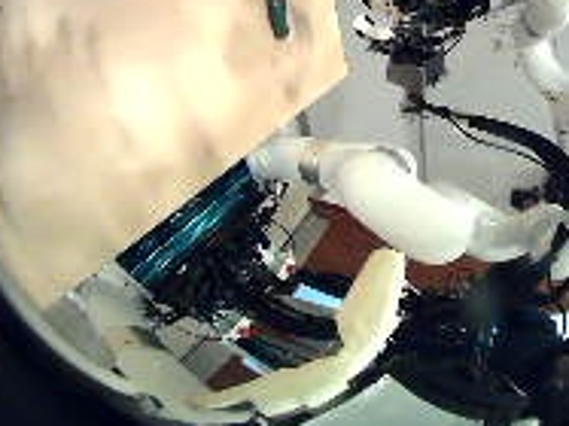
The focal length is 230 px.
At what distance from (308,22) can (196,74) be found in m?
0.328

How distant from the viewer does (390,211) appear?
0.264m

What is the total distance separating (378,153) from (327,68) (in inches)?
15.26

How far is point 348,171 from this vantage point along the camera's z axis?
0.987ft

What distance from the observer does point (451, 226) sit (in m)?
0.237

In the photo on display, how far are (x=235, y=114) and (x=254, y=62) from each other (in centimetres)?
10.3

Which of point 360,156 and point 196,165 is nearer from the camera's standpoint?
point 360,156

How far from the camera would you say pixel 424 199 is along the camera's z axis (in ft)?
0.823

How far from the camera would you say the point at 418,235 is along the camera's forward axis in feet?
0.829

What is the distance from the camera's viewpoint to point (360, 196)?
28.6 centimetres

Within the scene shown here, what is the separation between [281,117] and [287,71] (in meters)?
0.101

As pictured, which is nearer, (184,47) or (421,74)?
(421,74)

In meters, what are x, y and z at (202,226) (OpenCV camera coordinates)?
(-0.153, 0.037, 0.484)

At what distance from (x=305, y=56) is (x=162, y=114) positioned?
0.356m

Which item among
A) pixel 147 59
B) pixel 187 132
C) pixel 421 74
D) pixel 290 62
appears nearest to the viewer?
pixel 421 74

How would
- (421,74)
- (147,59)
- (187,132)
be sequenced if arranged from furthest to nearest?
(187,132) → (147,59) → (421,74)

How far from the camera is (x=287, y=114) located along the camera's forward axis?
48.4 centimetres

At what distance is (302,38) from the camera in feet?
1.409

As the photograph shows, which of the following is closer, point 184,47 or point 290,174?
point 184,47

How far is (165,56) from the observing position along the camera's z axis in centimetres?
26.6

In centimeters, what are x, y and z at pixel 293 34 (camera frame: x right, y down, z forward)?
(0.3, -36.9, 40.5)

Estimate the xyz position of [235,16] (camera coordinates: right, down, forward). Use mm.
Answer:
(-105, -304, 298)
